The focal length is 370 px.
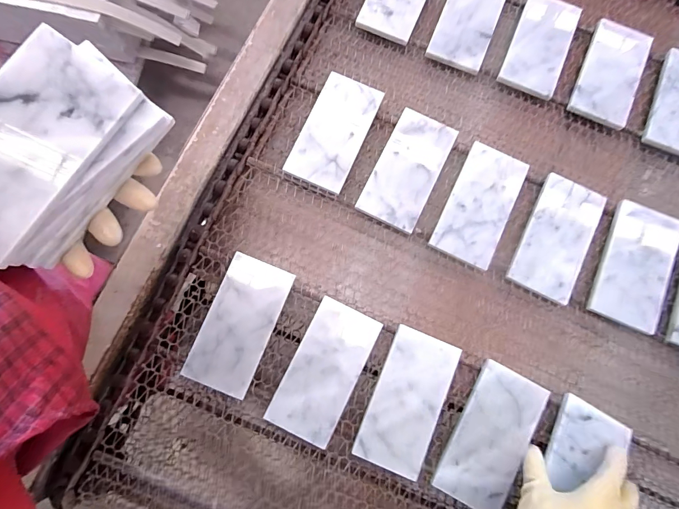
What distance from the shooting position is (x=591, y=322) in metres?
0.486

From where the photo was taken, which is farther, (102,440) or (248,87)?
(248,87)

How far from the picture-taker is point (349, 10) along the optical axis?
0.555 m

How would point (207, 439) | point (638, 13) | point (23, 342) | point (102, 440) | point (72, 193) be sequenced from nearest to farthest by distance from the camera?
1. point (23, 342)
2. point (72, 193)
3. point (102, 440)
4. point (207, 439)
5. point (638, 13)

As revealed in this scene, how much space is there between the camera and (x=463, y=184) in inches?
19.04

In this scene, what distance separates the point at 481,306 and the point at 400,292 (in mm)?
109

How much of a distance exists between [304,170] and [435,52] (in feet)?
0.864

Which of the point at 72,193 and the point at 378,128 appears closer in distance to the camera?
the point at 72,193

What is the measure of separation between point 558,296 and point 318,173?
0.339 m

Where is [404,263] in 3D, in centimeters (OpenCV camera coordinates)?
(8.5, 1.1, 48.1)

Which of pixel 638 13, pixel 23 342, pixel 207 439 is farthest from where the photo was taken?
pixel 638 13

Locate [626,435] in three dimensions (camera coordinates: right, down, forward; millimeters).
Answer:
(338, 214, 436)

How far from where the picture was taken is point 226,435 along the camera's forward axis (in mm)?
496

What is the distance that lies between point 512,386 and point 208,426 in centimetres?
39.6

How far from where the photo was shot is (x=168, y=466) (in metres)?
0.489

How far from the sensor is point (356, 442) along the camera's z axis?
42.7 cm

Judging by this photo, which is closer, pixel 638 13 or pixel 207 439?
pixel 207 439

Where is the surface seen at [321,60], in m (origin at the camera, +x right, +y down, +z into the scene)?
(-0.026, -0.282, 0.538)

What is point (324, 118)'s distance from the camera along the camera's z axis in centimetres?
48.8

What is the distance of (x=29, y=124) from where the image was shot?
9.94 inches

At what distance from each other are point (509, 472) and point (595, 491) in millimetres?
84

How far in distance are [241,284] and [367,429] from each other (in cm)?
22.4

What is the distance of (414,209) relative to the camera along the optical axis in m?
0.473
